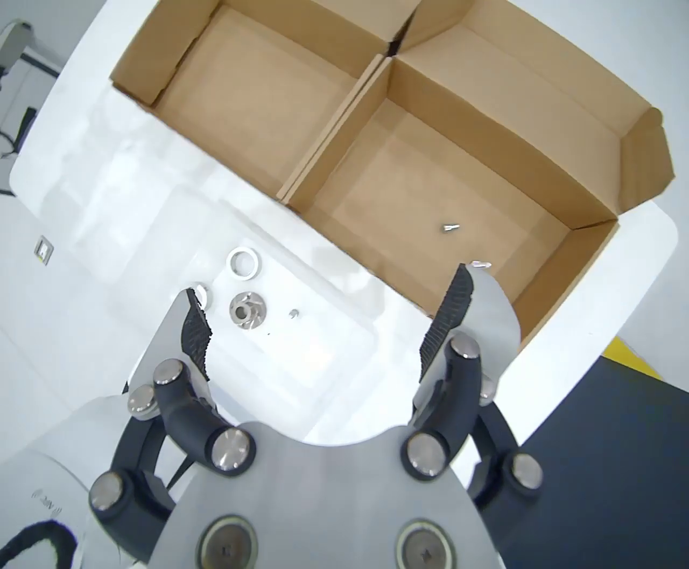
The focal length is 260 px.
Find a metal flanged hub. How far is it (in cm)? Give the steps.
Position in the image: (247, 309)
Endpoints: (247, 291), (247, 329)
Apparent span = 329 − 291 = 38 px
True span ≈ 5.5 cm
Depth = focal length × true span / apparent span = 260 × 5.5 / 38 = 37.6 cm
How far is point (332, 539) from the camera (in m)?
0.045
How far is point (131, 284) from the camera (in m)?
0.423
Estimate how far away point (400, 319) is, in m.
0.359
